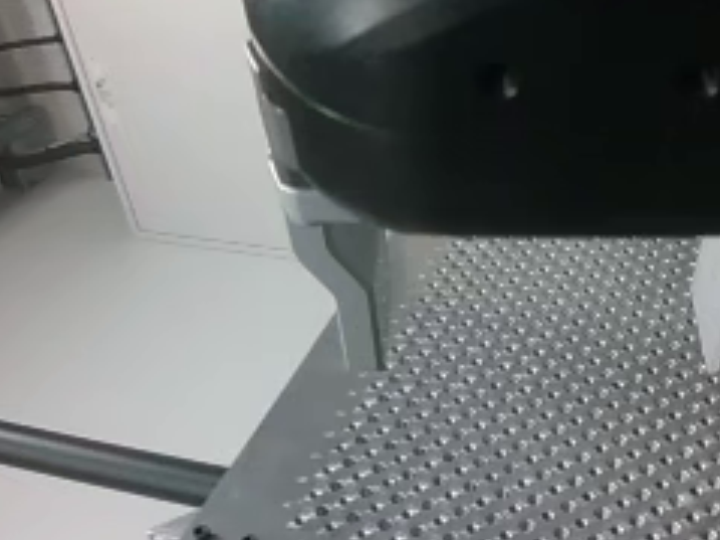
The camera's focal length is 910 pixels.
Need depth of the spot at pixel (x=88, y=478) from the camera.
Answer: About 0.65 metres from the camera.
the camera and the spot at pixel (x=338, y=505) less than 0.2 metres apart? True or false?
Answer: False
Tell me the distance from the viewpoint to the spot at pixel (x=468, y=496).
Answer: 0.54 metres from the camera.
